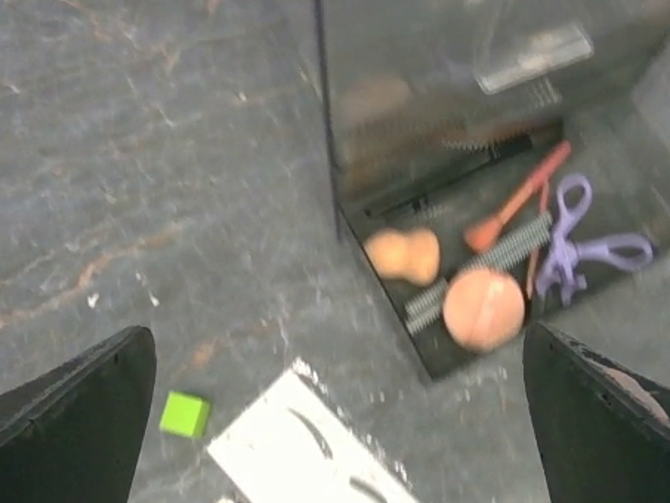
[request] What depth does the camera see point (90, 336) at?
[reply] 47.7 cm
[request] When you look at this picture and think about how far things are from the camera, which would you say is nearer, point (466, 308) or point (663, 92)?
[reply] point (466, 308)
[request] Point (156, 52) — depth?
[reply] 56.2 cm
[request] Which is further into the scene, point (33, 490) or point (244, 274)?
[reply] point (244, 274)
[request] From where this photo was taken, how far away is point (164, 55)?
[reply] 56.0 cm
